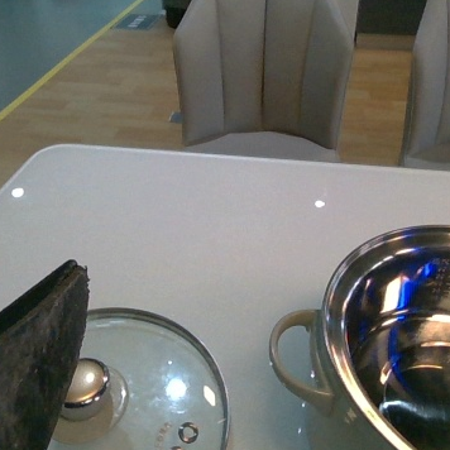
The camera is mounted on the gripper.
The vertical component of the pot at column 415, row 384's offset from the gripper axis, in the wrist image, is 295 mm down.
The sideways correction needed to align the end effector with the pot at column 415, row 384 is 135 mm right.
The forward offset of the pot at column 415, row 384 from the gripper's fingertips along the gripper's axis is 198 mm.
